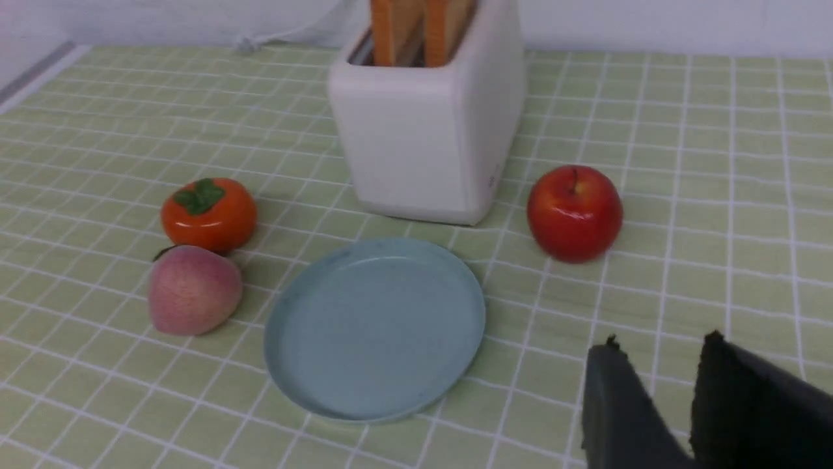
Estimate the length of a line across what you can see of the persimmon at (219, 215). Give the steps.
True span: about 9.1 cm
Edges: (161, 215), (256, 215)
Span in pixels = 256 - 161 = 95 px
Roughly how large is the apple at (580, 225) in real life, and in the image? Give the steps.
True span: about 8.1 cm
Edges: (553, 170), (596, 257)
Span in pixels = sqrt((596 - 553)^2 + (257 - 170)^2) = 97 px
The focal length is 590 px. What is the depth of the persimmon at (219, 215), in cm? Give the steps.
Distance from the camera = focal length * true span / span in pixels = 590 * 9.1 / 95 = 56.5 cm
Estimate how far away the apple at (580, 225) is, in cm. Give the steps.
Distance from the camera = focal length * true span / span in pixels = 590 * 8.1 / 97 = 49.3 cm
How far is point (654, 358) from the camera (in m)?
0.443
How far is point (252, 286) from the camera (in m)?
0.568
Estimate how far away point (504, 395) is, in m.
0.443
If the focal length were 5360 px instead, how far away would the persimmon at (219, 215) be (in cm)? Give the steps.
Distance from the camera = focal length * true span / span in pixels = 5360 * 9.1 / 95 = 513.4 cm
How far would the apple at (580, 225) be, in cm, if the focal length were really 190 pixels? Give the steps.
Distance from the camera = focal length * true span / span in pixels = 190 * 8.1 / 97 = 15.9 cm
